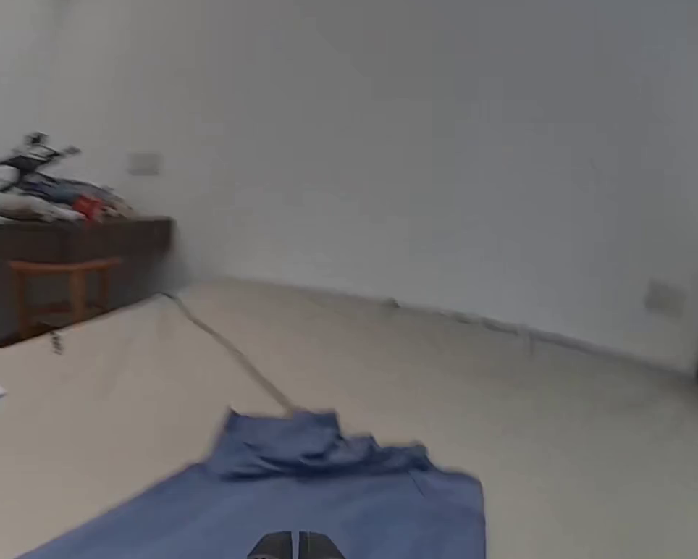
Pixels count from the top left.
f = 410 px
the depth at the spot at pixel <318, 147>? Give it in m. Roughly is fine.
1.5

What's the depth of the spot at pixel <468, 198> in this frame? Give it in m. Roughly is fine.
1.4

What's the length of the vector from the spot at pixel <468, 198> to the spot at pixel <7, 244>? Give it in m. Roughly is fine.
1.7

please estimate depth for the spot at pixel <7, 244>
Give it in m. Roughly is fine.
1.2

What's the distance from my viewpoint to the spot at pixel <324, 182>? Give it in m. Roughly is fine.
1.5

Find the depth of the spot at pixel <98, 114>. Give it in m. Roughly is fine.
1.7

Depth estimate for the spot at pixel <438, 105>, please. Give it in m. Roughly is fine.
1.4

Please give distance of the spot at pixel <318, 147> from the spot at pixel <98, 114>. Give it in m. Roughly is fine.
1.1

